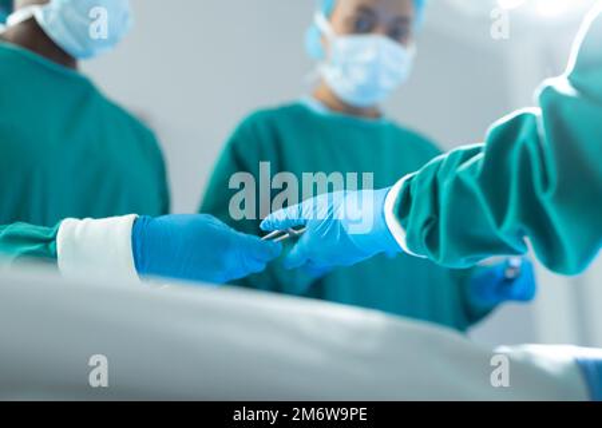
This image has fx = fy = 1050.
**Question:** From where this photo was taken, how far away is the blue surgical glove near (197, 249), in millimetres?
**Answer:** Approx. 1152 mm.

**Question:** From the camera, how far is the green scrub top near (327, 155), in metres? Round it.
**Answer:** Approx. 1.69 m.

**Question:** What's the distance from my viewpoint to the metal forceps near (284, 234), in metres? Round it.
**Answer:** Approx. 1.27 m.

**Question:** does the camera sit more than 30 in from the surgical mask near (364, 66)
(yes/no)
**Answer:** Yes.

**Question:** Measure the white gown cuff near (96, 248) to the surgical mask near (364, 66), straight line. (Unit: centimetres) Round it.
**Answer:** Approx. 72 cm.

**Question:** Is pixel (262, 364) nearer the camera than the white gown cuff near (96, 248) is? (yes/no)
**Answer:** Yes.

